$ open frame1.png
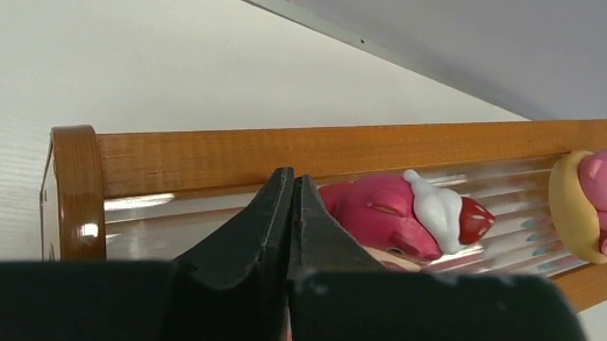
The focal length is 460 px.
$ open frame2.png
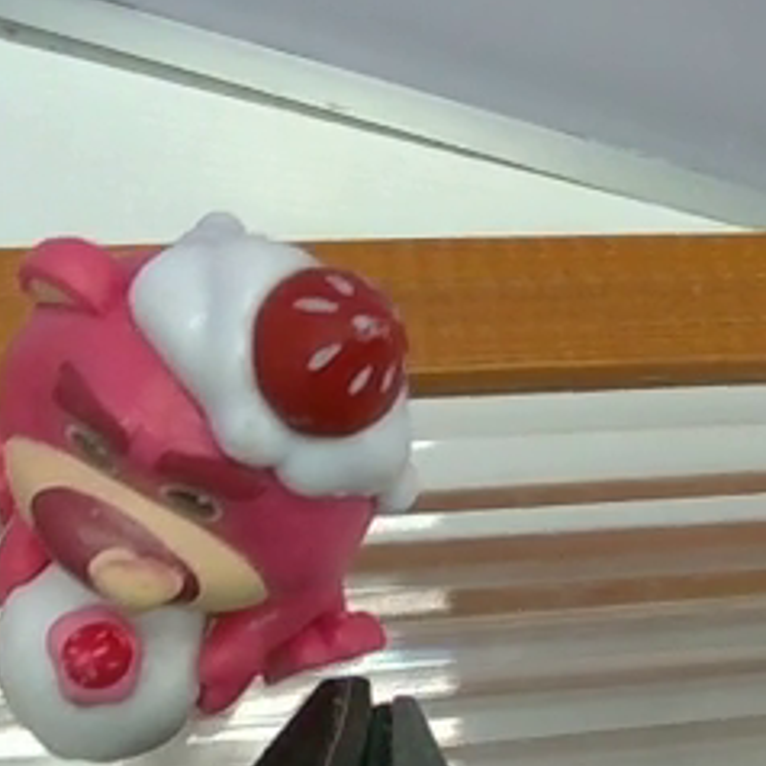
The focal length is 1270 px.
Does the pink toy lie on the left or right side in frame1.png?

right

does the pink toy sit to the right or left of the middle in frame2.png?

left

